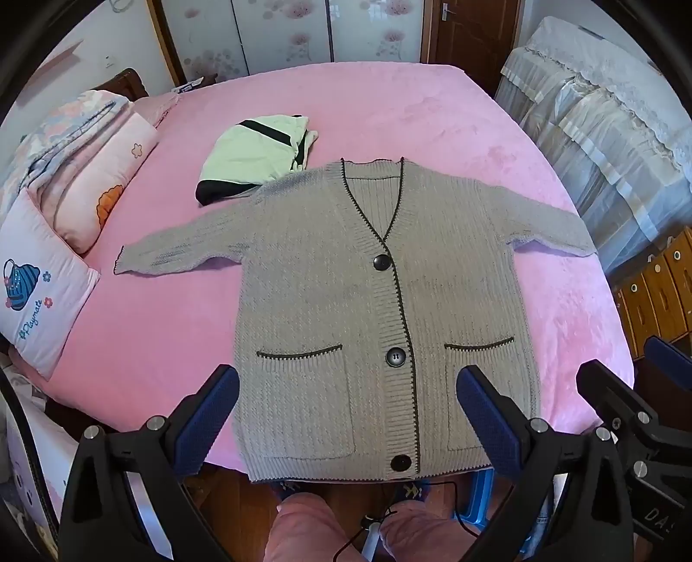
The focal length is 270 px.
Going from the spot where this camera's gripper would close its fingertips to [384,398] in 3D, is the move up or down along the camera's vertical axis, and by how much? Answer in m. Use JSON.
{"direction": "down", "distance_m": 0.116}

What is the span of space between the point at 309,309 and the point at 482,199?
0.442 metres

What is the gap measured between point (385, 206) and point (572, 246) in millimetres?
464

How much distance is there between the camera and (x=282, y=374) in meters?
0.379

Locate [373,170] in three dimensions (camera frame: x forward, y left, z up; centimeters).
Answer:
(56.5, -6.4, 28.0)

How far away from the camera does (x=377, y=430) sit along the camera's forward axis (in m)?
0.338

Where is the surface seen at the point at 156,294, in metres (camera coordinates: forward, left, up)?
(0.459, 0.399, -0.004)

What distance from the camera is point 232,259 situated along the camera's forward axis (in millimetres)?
471

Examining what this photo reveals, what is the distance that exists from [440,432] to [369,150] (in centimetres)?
64.7

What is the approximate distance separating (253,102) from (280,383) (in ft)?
3.656

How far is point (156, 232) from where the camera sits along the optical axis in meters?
0.537

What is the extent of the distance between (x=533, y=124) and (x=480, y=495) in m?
1.788

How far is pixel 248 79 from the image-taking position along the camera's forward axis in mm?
1063

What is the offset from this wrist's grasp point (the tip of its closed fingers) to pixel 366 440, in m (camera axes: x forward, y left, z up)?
(0.203, -0.031, -0.174)

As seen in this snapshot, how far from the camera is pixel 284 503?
1.859 ft

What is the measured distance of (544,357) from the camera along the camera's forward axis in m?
0.361

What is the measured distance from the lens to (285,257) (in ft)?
1.531

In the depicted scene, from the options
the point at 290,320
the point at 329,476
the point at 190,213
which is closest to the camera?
the point at 329,476

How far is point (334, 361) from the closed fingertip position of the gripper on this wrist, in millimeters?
260

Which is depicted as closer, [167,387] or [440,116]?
[167,387]

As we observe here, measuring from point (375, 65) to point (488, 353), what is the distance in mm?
1478

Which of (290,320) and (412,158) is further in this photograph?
(412,158)

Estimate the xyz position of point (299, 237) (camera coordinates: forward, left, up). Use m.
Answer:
(0.486, 0.085, 0.101)

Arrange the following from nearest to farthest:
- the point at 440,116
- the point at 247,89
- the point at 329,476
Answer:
the point at 329,476 → the point at 440,116 → the point at 247,89

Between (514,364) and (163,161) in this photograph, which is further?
(163,161)

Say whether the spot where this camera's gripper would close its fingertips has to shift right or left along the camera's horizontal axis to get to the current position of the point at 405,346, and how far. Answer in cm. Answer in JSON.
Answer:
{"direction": "right", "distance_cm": 9.0}

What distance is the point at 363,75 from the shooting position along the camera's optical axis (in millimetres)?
944
